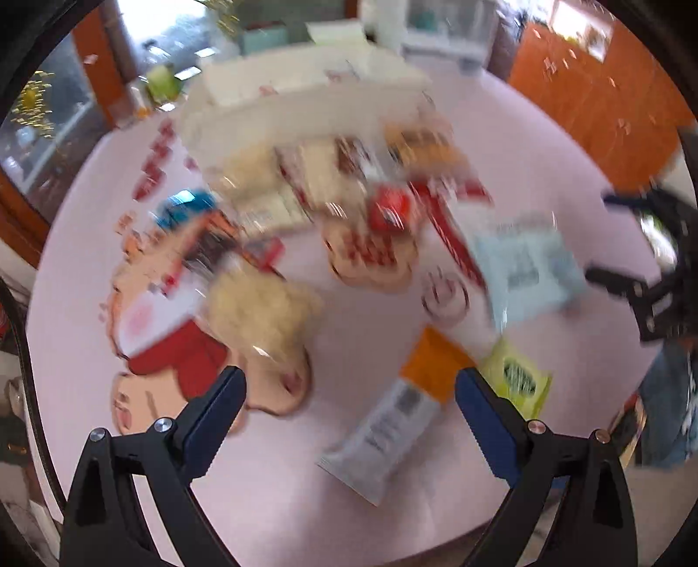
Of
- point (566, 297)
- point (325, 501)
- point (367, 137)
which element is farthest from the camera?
point (367, 137)

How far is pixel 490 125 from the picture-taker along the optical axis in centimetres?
34.6

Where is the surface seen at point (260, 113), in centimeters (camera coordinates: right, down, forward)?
(-9.3, -19.5, 22.8)

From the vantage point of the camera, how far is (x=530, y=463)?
0.159 ft

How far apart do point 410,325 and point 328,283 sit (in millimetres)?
74

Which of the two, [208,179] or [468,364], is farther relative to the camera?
[208,179]

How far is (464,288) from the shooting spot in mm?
218

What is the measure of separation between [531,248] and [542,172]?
223 mm

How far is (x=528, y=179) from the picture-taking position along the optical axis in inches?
11.34

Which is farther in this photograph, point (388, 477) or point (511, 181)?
point (511, 181)

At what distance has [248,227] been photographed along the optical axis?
0.719ft

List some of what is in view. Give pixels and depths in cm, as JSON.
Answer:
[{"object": "pink tablecloth", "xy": [349, 501], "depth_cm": 15.0}, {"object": "pale puffed snack bag", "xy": [261, 314], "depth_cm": 17.4}, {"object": "yellow-green packet", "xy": [518, 382], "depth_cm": 16.9}, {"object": "white bin", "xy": [296, 100], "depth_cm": 22.8}]

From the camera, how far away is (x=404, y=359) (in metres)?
0.194

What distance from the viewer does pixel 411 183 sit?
0.875ft

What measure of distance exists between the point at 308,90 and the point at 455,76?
49.5 centimetres

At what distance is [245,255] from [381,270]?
0.117 metres

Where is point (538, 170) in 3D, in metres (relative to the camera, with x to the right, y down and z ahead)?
(0.294, -0.193, 0.302)

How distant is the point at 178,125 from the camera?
8.39 inches
